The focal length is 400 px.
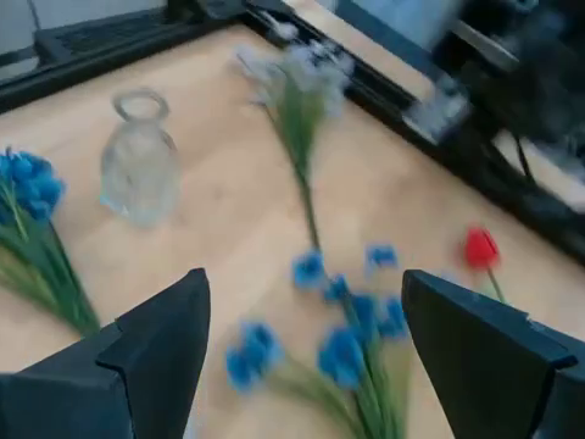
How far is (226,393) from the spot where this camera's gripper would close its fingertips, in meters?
0.216

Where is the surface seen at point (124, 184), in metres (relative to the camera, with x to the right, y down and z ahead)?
(-0.144, -0.030, 0.332)

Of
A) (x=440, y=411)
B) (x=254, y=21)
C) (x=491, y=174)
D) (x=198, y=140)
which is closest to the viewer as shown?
(x=440, y=411)

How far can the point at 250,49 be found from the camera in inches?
21.56

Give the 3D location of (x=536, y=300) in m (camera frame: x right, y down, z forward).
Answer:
(0.271, 0.090, 0.452)

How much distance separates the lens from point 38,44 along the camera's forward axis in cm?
84.8

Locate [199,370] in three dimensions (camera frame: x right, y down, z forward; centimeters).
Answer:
(-2.3, 3.7, 9.4)

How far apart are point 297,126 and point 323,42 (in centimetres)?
20.7

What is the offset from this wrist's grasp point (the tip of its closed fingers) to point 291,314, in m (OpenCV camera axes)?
(-0.004, 0.062, 0.234)

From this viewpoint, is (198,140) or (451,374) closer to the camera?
(451,374)

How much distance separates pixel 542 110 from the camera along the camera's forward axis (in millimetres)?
285

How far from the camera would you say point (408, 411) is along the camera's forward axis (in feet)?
1.072

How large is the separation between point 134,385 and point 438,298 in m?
0.063

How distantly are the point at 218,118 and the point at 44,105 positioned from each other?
0.590ft

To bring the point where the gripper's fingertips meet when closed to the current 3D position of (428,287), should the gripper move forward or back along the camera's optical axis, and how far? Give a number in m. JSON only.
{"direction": "back", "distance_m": 0.018}

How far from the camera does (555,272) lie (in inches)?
19.30

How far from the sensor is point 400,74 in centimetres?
62.6

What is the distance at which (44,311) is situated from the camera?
27.9 cm

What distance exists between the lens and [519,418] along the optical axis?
0.212 feet

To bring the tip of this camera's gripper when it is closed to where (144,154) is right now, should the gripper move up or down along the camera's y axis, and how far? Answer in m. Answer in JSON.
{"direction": "up", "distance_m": 0.072}

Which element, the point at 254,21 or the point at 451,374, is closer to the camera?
the point at 451,374

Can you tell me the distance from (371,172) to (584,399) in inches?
17.44

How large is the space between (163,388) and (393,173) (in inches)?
17.99

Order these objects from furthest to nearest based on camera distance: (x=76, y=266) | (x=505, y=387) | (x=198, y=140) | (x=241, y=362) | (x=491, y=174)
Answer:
(x=491, y=174) > (x=198, y=140) > (x=76, y=266) > (x=241, y=362) > (x=505, y=387)

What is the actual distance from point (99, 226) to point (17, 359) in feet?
0.389

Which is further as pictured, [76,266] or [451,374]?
[76,266]

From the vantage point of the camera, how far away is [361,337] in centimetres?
32.2
